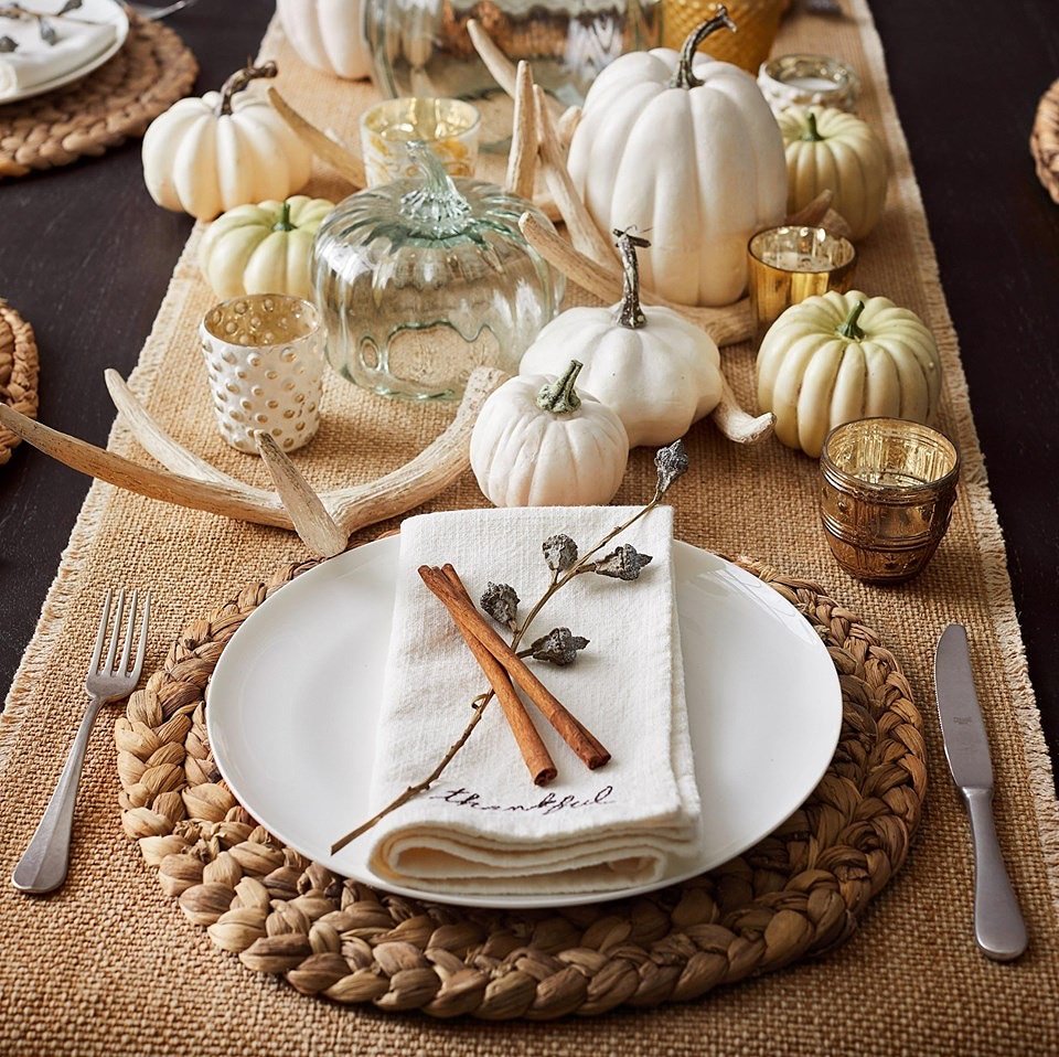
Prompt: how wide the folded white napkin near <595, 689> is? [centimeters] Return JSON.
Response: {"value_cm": 13.1}

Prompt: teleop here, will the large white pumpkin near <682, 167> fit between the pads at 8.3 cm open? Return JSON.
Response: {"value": false}

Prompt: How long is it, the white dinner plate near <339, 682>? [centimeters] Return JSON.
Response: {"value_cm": 28.6}

